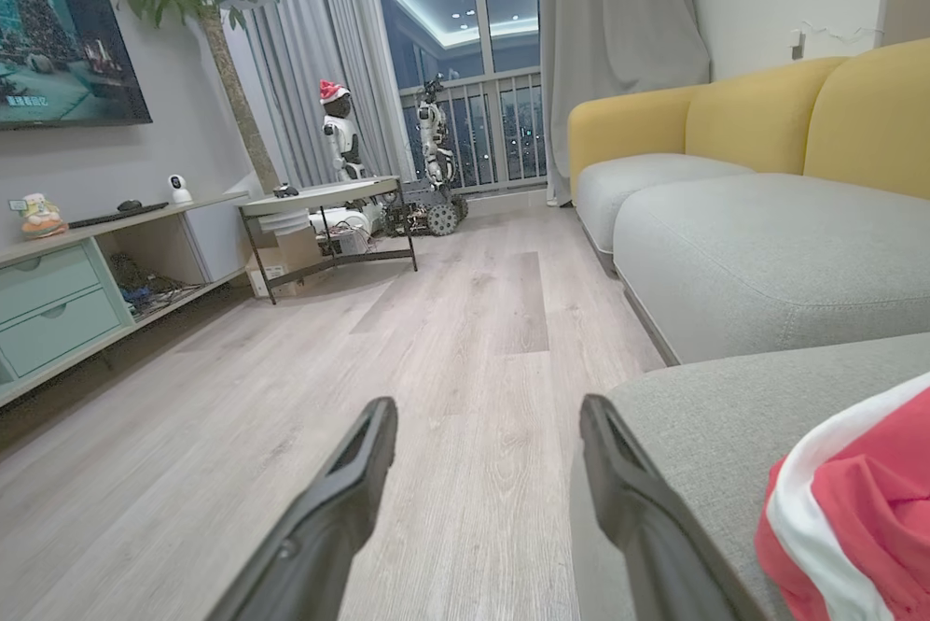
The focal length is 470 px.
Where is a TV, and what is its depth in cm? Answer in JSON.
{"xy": [10, 56], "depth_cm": 150.1}
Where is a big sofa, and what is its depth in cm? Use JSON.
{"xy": [821, 243], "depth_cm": 71.2}
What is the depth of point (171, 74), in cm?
230.8
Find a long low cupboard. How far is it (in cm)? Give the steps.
Pixel: (29, 309)
Edge pixels: (18, 243), (83, 358)
Size in pixels = sqrt((83 - 18)^2 + (358 - 243)^2) = 132 px
Actual size ≈ 36.9 cm
Distance from the camera = focal length * actual size / size in pixels = 470 * 36.9 / 132 = 131.4 cm
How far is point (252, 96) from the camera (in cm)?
288.8
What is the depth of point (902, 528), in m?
0.18
